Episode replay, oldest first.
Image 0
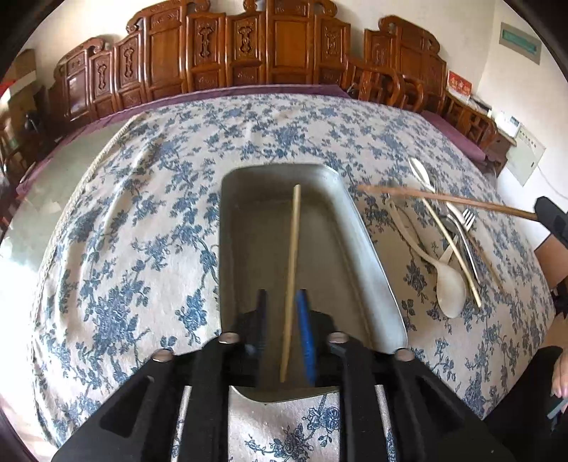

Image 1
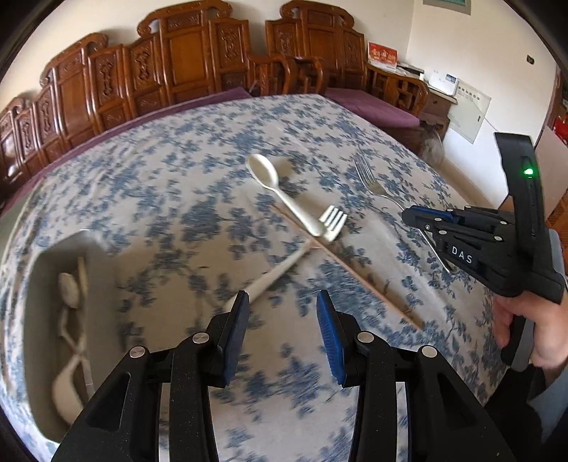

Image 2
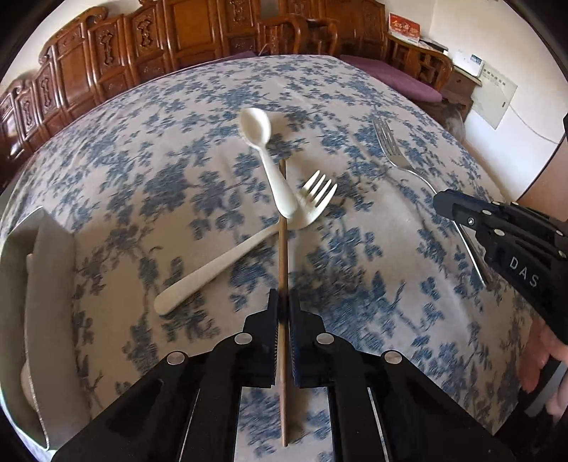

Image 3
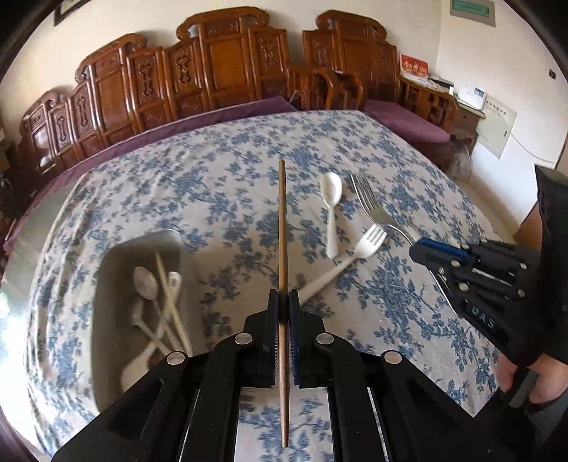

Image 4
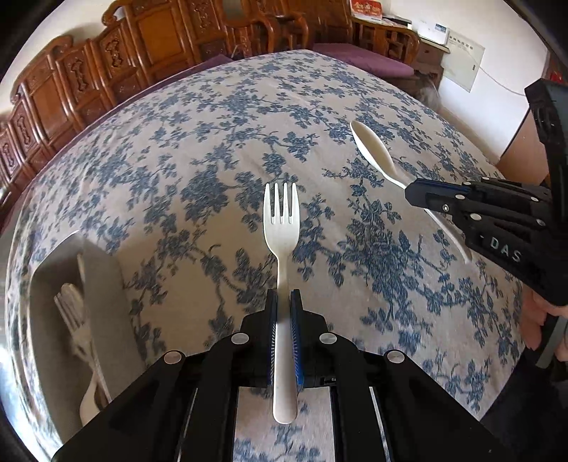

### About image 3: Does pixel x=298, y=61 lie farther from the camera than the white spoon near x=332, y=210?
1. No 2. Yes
2

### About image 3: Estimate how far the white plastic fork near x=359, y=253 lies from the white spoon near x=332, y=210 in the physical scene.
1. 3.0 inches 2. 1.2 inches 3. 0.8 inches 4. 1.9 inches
1

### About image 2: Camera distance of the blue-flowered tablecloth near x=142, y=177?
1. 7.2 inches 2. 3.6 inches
1

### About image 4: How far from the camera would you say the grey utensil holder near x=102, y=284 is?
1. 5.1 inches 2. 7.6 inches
1

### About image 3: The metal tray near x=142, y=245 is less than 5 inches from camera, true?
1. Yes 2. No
2

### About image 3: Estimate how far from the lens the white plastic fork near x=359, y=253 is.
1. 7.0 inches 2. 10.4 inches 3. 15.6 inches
2

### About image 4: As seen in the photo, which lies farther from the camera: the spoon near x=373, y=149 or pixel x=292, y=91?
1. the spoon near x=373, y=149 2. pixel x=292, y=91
2

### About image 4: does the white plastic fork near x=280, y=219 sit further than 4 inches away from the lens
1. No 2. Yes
2

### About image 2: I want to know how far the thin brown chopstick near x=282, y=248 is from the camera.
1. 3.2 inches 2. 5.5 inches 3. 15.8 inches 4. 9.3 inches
2

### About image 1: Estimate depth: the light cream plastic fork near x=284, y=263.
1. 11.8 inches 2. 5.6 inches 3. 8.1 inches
3

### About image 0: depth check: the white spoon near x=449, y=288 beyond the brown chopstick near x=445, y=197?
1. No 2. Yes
1

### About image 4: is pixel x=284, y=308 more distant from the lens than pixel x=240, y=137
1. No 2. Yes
1

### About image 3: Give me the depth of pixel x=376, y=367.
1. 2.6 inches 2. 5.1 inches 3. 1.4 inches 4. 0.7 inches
1

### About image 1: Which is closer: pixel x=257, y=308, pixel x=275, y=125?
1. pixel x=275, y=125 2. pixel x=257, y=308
2

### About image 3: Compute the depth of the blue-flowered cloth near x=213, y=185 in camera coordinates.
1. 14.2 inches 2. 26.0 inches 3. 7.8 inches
1

